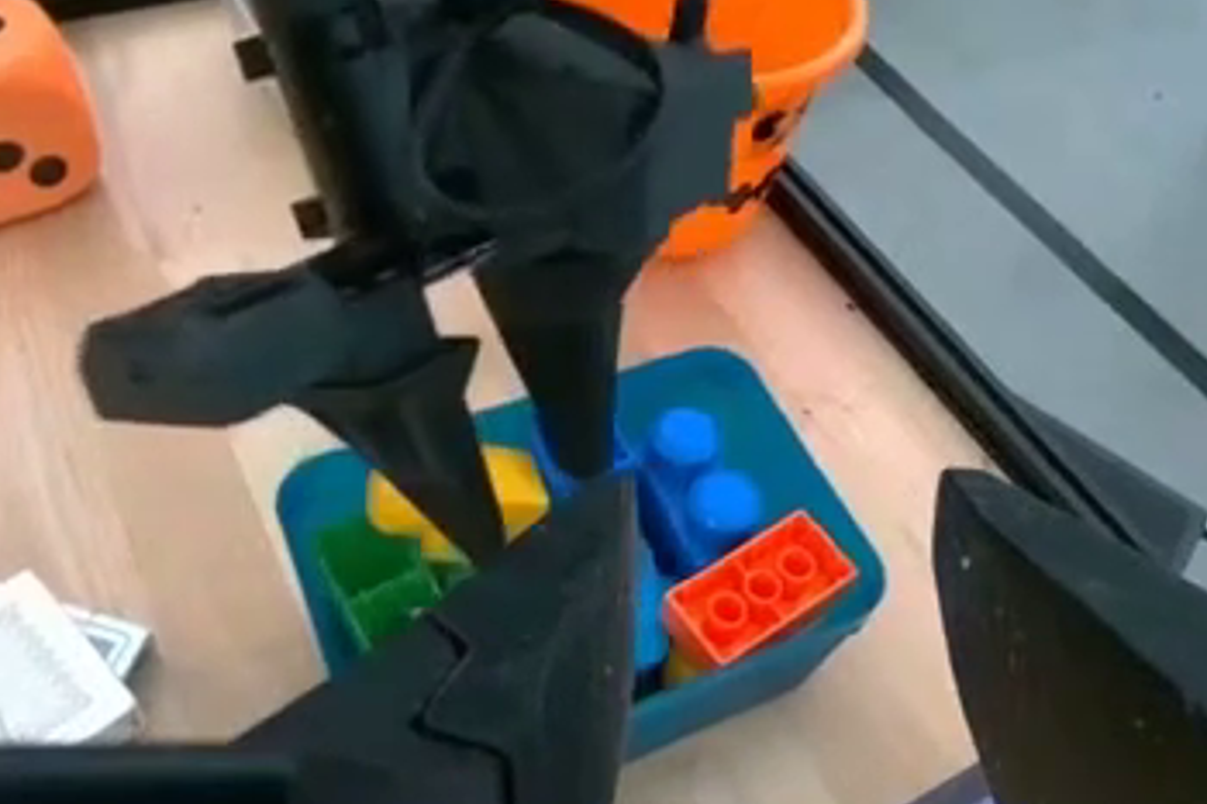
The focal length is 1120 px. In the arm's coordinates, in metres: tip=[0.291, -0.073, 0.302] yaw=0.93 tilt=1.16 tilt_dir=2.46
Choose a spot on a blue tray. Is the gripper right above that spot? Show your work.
Blue tray: at (694, 381)
Where the gripper would land: below the image
Error right in the image ≈ 0.021 m
Error up in the image ≈ 0.238 m
Image right, in the arm's axes = (cos(yaw), sin(yaw)) = (cos(0.93), sin(0.93)) = (0.598, 0.802)
Image up, in the arm's axes = (-sin(yaw), cos(yaw)) = (-0.802, 0.598)
Move = error right × image right + error up × image up = 0.021 × (0.598, 0.802) + 0.238 × (-0.802, 0.598) = (-0.178, 0.159) m
Goal = tip + move = (0.291, -0.073) + (-0.178, 0.159) = (0.113, 0.086) m
Length of the move = √((-0.178)² + 0.159²) = 0.239 m
Lined up (within 0.02 m)? 0.239 ≥ 0.02, so no
